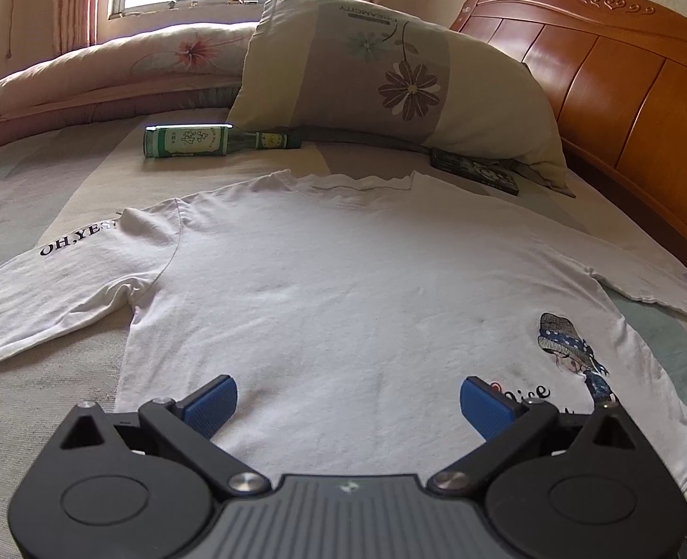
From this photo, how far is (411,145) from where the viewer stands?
57.0 centimetres

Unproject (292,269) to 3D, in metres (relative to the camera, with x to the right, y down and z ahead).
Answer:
(-0.042, -0.008, 0.282)

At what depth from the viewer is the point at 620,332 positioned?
0.900 ft

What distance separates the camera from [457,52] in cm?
52.2

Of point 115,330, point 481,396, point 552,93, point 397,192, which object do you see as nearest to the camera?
point 481,396

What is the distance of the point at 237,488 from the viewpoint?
0.06m

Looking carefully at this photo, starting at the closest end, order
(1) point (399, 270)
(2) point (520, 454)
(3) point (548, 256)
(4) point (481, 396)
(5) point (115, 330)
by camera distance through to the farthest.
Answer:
(2) point (520, 454) → (4) point (481, 396) → (5) point (115, 330) → (1) point (399, 270) → (3) point (548, 256)

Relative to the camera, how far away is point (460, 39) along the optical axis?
53.8 centimetres

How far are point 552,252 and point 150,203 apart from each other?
0.47 meters

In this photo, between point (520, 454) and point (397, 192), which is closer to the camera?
point (520, 454)

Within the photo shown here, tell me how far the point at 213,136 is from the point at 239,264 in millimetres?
277

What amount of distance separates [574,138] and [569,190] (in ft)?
1.13

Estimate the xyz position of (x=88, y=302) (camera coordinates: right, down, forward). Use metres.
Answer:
(-0.191, 0.014, 0.210)

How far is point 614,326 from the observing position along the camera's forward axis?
281 millimetres

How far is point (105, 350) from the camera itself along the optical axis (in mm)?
191

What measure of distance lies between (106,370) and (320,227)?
0.23 metres

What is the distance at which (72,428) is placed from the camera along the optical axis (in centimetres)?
6.6

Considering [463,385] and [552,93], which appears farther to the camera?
[552,93]

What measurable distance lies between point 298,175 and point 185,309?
25.2 cm

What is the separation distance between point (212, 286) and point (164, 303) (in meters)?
0.04

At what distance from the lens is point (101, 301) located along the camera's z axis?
0.709 feet

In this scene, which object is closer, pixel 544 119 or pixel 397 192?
pixel 397 192

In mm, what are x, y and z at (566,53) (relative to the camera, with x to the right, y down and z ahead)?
(703, -736, 765)
